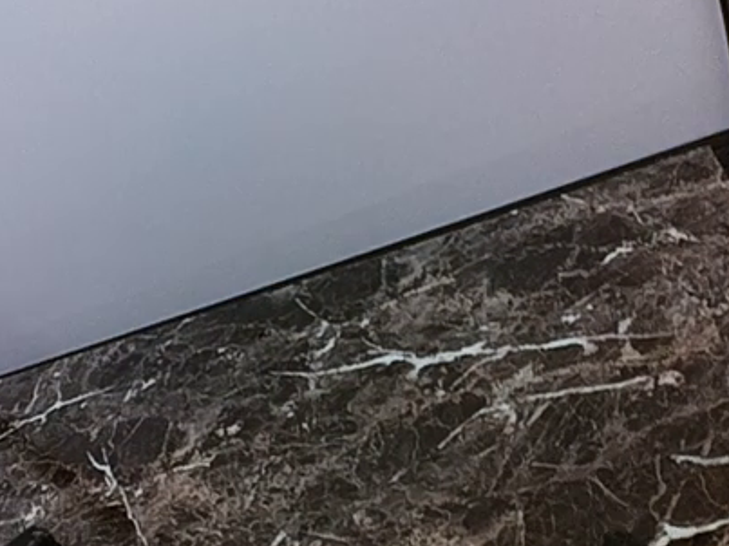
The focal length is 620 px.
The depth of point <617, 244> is 46 cm.
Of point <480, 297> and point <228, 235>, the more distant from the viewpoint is point <228, 235>.
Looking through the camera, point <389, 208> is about 59 cm away.
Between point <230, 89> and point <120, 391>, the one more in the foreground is point <230, 89>.
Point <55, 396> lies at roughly 69 cm from the camera.
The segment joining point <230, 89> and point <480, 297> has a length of 28 cm.
